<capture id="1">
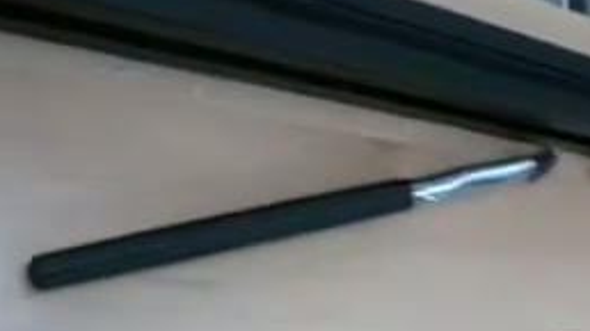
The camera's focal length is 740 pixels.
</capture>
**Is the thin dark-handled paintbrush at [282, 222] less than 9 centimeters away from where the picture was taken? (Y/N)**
N

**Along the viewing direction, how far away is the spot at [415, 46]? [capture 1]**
Somewhere near 16.9 centimeters.

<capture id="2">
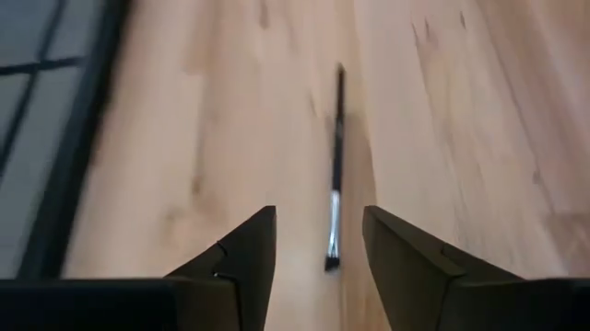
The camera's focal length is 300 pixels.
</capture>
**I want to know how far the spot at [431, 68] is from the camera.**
I'd estimate 22.6 centimeters.

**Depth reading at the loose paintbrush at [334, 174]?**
Looks like 20.6 centimeters.

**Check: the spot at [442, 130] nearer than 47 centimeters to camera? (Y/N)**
Y

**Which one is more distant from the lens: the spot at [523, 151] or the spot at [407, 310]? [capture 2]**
It would be the spot at [523, 151].

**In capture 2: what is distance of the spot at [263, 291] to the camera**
8.2 centimeters from the camera.

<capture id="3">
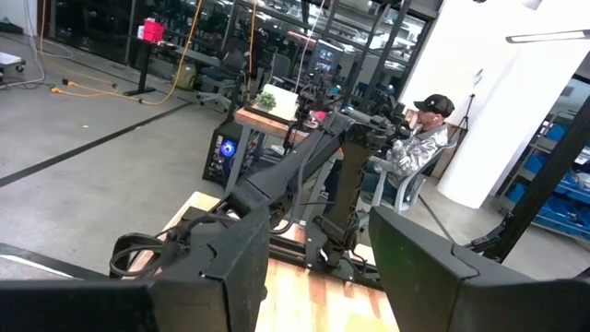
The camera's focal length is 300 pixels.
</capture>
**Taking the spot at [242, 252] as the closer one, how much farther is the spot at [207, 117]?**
It's 434.1 centimeters farther away.

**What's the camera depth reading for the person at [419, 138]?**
It's 217.2 centimeters away.

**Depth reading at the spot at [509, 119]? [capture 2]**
The spot at [509, 119] sits about 20.0 centimeters away.

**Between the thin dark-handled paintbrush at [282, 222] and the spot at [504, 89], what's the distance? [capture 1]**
About 6.8 centimeters apart.

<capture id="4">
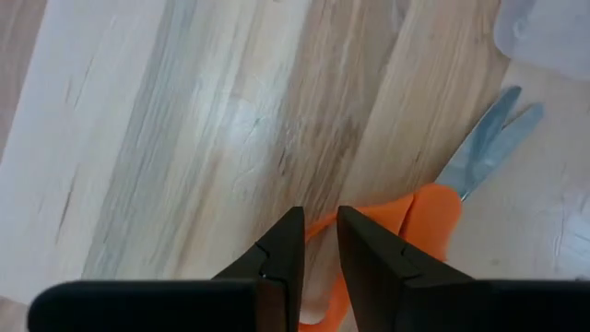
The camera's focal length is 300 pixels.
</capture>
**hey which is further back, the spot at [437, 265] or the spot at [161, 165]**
The farther one is the spot at [161, 165].

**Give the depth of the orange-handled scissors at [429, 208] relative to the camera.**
That's 10.9 centimeters.

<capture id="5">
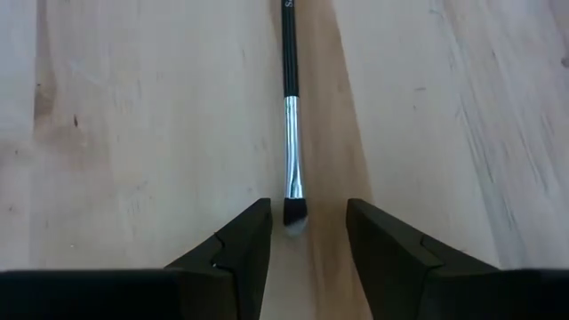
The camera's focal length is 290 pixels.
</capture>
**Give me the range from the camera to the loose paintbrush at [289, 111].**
It's 11.2 centimeters away.

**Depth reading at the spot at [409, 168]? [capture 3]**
219.6 centimeters from the camera.

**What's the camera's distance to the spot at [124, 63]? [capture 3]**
That's 508.6 centimeters.

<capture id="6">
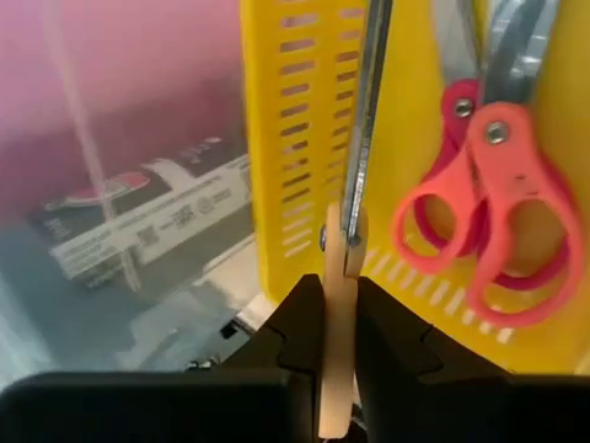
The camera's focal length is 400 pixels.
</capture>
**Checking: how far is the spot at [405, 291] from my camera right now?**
Roughly 16.8 centimeters.

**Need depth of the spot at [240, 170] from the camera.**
I'd estimate 15.6 centimeters.

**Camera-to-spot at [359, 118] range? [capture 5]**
Maybe 11.5 centimeters.

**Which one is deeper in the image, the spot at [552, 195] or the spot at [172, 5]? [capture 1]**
The spot at [552, 195] is the more distant one.

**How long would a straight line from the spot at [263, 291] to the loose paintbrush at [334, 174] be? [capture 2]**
Around 13.2 centimeters.

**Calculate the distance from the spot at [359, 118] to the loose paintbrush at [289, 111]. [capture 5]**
2.8 centimeters or so.

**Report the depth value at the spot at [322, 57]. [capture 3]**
320.3 centimeters.

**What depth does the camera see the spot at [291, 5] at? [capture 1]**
Close to 15.6 centimeters.

